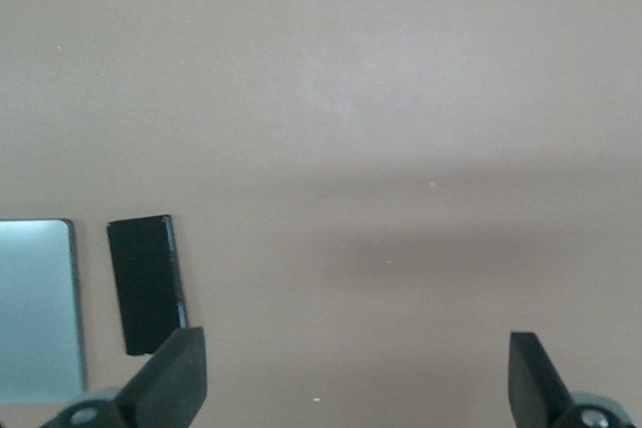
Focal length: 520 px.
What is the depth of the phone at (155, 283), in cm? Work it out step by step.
Real span ≈ 7.4 cm
Opposite edges: (117, 290), (180, 280)
Span in pixels = √((180 - 117)² + (290 - 280)²) = 64 px
Distance from the camera = focal length × real span / span in pixels = 520 × 7.4 / 64 = 60.1 cm
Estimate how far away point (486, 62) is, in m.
0.563
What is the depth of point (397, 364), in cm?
58.9
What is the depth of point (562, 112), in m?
0.565
